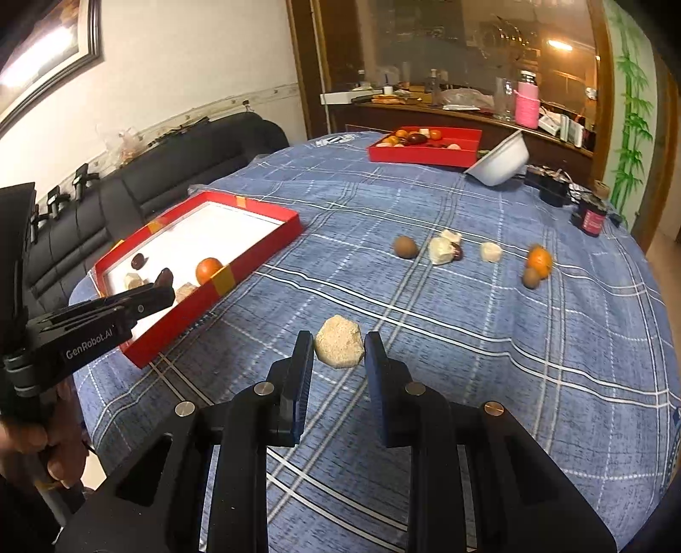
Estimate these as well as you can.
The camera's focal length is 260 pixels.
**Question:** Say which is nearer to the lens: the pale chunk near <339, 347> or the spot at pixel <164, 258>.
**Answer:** pale chunk near <339, 347>

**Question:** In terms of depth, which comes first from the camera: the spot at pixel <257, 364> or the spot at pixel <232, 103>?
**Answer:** spot at pixel <257, 364>

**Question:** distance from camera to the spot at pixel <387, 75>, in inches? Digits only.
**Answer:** 34.8

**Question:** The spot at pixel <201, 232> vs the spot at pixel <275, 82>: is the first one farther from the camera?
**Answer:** No.

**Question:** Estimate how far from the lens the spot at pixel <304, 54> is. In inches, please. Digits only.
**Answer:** 42.0

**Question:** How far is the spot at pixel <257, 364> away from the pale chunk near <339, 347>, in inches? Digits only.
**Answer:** 4.3

